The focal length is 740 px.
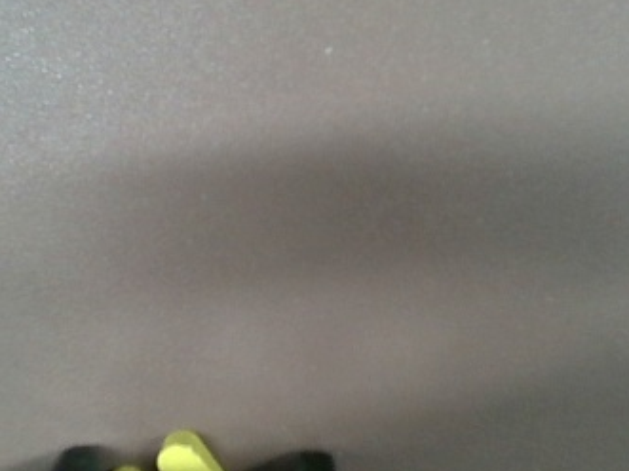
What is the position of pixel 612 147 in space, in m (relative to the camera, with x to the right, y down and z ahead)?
(0.059, -0.018, 0.152)

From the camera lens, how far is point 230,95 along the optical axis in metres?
0.145

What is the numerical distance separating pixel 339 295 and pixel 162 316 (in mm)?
36

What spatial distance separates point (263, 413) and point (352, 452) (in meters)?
0.021

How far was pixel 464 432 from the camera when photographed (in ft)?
0.517

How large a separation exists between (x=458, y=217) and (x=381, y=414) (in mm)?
44

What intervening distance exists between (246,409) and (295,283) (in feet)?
0.094

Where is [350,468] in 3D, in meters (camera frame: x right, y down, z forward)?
(0.007, 0.049, 0.157)

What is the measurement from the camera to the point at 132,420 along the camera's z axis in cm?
15.2

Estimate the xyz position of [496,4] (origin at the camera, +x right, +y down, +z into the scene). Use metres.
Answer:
(0.035, -0.045, 0.146)

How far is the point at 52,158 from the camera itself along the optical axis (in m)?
0.143

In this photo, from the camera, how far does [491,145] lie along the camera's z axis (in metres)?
0.150

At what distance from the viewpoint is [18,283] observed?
146 mm

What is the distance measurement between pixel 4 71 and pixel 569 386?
5.19 inches

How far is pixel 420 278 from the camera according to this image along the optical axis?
0.152m

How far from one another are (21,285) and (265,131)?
0.193 ft

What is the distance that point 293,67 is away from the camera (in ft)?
0.475

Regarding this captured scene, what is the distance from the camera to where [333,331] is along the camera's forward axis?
0.153m
